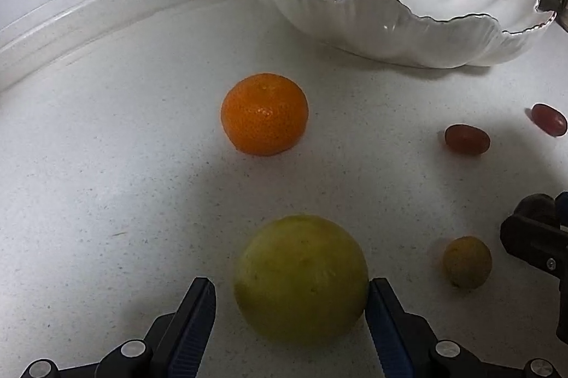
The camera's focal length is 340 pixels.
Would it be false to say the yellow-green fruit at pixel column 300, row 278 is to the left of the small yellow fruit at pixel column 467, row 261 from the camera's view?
no
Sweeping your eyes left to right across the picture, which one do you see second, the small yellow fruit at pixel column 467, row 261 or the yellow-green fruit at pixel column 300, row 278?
the small yellow fruit
